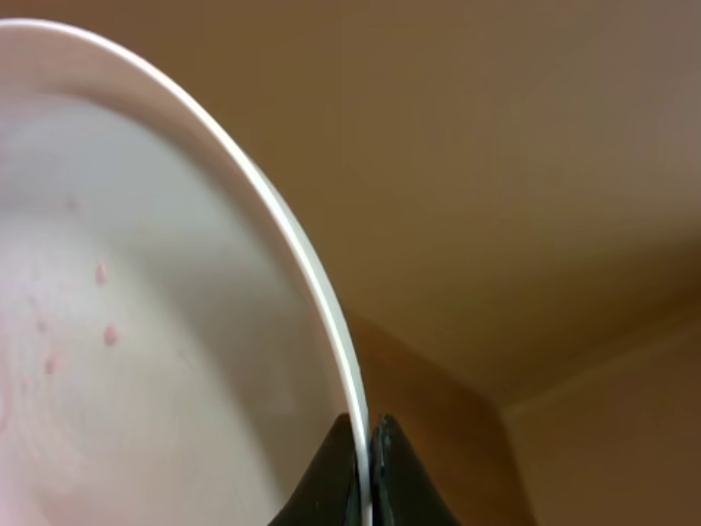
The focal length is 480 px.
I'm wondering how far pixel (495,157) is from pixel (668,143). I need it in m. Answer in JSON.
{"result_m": 0.215}
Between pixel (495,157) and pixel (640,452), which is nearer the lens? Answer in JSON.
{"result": "pixel (495,157)"}
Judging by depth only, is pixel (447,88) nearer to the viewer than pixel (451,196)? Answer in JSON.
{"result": true}
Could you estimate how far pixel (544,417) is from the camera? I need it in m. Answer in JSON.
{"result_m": 0.878}
